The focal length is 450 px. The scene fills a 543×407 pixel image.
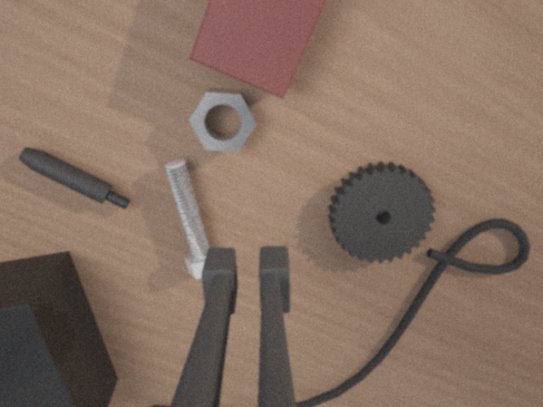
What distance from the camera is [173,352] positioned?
26.4cm

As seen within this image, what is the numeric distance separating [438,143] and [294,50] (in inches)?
3.54

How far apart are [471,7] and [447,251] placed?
12.0 centimetres

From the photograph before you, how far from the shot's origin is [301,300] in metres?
0.25

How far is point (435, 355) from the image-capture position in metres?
0.27

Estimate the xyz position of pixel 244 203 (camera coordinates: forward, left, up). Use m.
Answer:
(0.229, 0.014, 0.000)

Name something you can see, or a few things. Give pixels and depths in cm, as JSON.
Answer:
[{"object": "bolt", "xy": [188, 216], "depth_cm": 21.8}, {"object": "gear", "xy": [375, 197], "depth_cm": 21.9}, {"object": "plug", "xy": [71, 176], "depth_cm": 20.9}, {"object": "nut", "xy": [217, 137], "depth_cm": 20.4}, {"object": "block", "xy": [260, 16], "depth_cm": 17.1}]

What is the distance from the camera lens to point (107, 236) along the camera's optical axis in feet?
0.76

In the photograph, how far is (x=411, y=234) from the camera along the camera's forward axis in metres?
0.23

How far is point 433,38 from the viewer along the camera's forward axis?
0.658 ft

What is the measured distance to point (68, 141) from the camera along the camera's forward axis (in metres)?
0.21

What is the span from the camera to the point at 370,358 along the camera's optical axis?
272 millimetres

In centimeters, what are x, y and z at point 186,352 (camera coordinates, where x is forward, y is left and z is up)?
(26.4, 4.9, -8.7)
